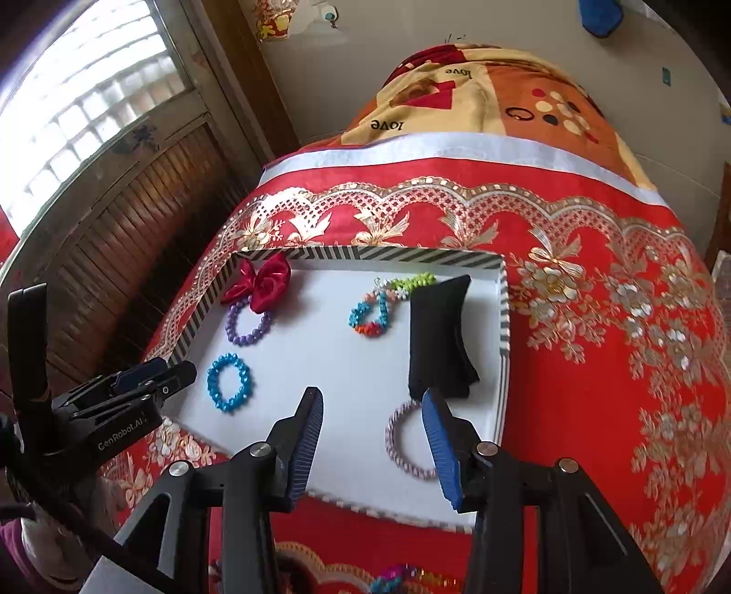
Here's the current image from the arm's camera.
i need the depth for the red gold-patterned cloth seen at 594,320 Estimated at 0.209 metres.
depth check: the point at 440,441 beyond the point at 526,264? no
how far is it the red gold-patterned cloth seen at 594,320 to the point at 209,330 Straight line: 0.428 metres.
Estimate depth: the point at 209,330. Roughly 0.310 metres.
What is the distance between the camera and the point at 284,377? That's 0.257 metres.
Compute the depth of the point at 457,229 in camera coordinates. 0.304 metres or so.
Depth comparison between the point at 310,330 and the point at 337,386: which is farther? The point at 310,330, by depth.
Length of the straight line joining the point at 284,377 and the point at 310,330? About 0.054 metres, straight-line.
